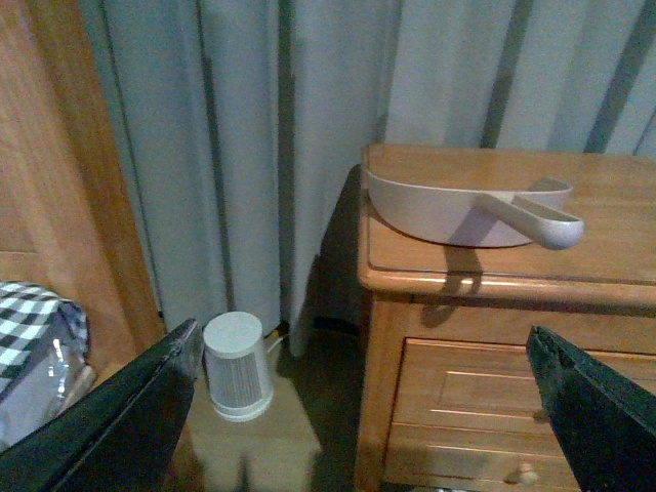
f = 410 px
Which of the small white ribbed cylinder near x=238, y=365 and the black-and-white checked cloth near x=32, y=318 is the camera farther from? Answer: small white ribbed cylinder
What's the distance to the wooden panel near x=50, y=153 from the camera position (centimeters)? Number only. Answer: 29.2
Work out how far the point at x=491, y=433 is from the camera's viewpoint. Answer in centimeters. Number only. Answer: 51.6
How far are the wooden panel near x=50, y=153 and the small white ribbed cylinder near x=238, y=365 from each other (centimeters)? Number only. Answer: 54.8
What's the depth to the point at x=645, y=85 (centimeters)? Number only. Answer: 64.2
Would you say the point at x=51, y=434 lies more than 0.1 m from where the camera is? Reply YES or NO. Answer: NO
